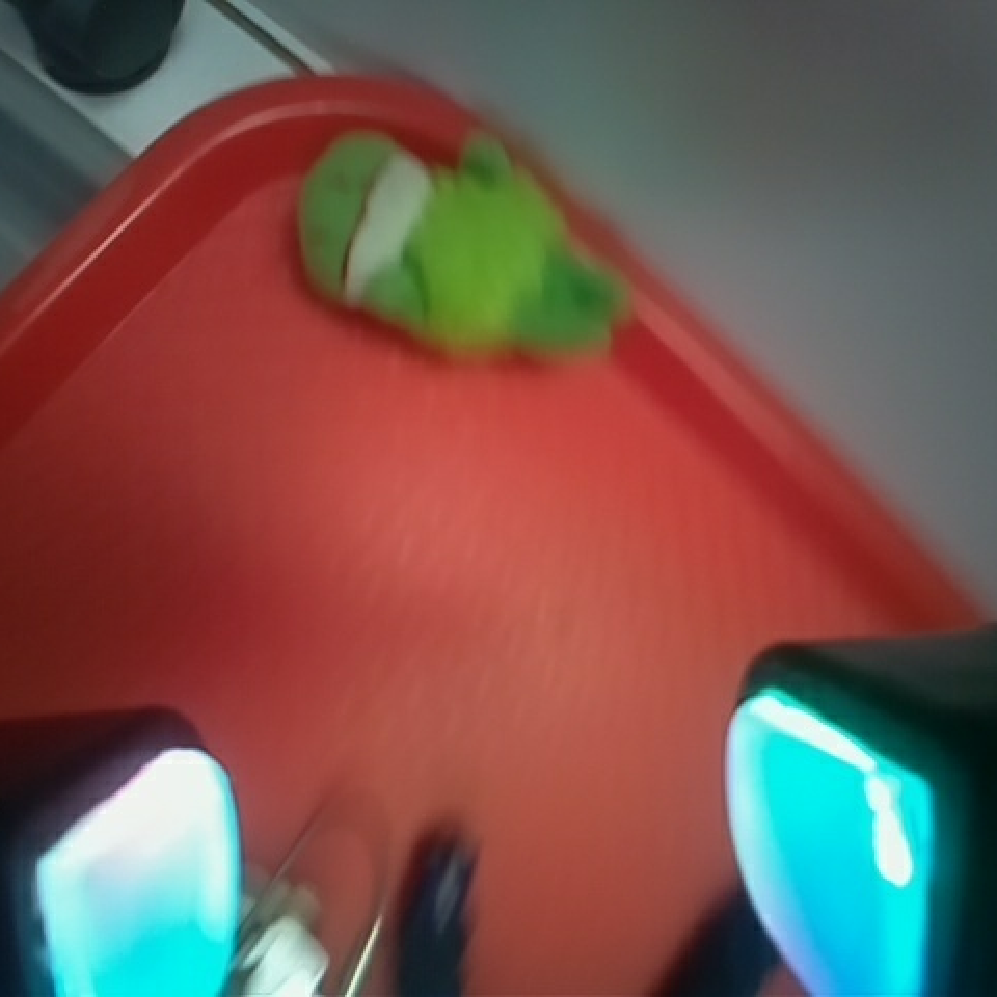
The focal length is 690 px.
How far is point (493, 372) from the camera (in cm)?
17.1
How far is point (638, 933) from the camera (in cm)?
16.6
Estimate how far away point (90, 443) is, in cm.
15.2
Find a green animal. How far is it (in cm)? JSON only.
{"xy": [464, 258], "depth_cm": 14.3}
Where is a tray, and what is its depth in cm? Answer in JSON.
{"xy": [472, 597], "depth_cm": 16.5}
